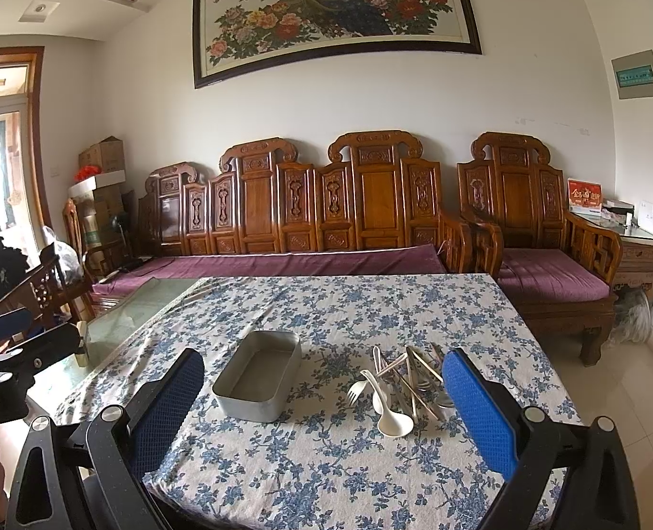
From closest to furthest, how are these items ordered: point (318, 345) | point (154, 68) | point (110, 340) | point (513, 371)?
point (513, 371) → point (318, 345) → point (110, 340) → point (154, 68)

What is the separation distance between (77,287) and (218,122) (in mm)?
1464

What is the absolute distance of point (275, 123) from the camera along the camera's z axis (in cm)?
160.4

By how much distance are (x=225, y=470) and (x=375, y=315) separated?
1.697 ft

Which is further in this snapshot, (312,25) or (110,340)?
(312,25)

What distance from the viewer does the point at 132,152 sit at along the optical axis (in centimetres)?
184.1

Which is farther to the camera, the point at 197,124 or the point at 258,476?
the point at 197,124

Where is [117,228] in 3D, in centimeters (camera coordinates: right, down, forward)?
(-143.9, -26.3, 164.6)

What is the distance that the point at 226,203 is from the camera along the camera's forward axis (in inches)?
68.91

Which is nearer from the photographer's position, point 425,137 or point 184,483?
point 184,483

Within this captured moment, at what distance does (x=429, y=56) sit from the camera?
1.284m

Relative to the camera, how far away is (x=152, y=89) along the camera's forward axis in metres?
1.637

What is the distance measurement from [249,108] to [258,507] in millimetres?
1885

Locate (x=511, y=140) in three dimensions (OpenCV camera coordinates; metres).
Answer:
(1.040, -0.707, 1.310)

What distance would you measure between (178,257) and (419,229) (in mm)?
1558

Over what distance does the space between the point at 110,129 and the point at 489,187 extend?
9.370ft

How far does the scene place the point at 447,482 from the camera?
296 millimetres

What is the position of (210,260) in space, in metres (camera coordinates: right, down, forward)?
(-0.700, -0.026, 1.676)

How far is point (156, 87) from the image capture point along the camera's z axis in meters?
1.631

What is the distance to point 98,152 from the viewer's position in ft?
5.337

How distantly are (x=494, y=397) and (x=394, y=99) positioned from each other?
1.693 m

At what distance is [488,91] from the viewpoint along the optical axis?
127.6cm

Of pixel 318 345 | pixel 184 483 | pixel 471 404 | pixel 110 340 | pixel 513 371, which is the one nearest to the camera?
pixel 471 404
